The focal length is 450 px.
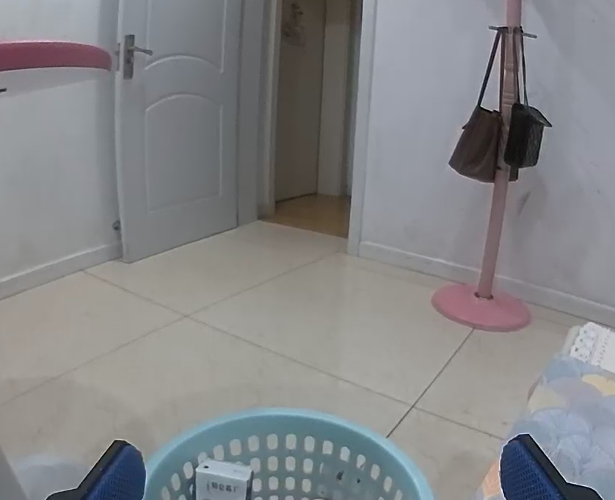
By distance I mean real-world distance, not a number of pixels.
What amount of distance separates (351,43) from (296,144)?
2.949 feet

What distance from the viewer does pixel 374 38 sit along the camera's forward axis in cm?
179.3

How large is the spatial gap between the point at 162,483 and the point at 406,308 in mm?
1266

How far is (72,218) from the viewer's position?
173.6 centimetres

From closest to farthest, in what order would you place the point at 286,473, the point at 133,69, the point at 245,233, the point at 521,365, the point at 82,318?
1. the point at 286,473
2. the point at 521,365
3. the point at 82,318
4. the point at 133,69
5. the point at 245,233

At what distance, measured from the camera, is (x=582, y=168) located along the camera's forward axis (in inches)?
56.08

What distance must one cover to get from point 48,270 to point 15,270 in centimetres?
14.7

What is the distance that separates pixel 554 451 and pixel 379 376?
829 millimetres

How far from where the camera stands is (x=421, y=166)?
1809 millimetres

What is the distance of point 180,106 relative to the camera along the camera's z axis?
1.996m

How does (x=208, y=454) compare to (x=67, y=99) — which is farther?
(x=67, y=99)

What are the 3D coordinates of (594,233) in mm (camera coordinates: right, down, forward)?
(1057, -96, 1444)

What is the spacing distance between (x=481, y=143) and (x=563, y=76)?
1.653 ft

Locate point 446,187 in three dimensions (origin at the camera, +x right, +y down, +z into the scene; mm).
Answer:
(557, -263, 1768)

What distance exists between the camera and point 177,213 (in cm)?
211.5

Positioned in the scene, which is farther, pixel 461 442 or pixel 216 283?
pixel 216 283

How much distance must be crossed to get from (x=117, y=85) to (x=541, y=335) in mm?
1873

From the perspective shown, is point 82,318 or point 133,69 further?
point 133,69

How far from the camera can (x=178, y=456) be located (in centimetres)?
39.1

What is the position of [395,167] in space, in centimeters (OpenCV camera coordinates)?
(36.7, -35.8, 188.2)

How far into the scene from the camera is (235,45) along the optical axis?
7.277 ft

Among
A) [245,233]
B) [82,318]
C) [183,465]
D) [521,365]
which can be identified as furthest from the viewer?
[245,233]

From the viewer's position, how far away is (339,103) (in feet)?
10.965
